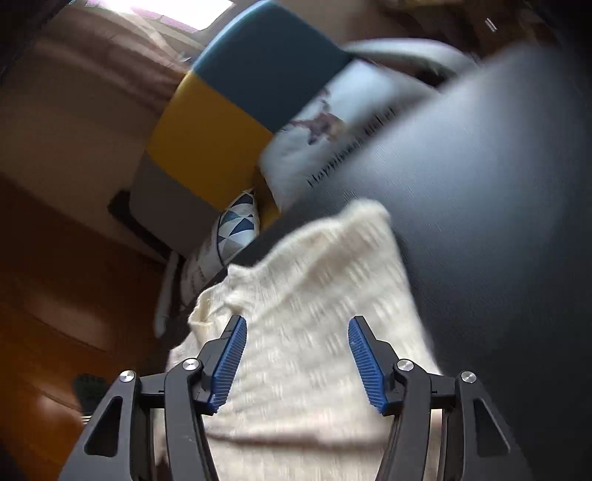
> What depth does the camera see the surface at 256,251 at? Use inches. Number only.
12.3
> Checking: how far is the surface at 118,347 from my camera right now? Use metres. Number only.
0.877
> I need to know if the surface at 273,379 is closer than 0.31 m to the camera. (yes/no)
Yes
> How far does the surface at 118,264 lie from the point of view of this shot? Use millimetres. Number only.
1126
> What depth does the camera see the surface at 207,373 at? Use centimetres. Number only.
7.6
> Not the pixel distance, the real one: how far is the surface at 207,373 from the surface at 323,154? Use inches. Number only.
19.8
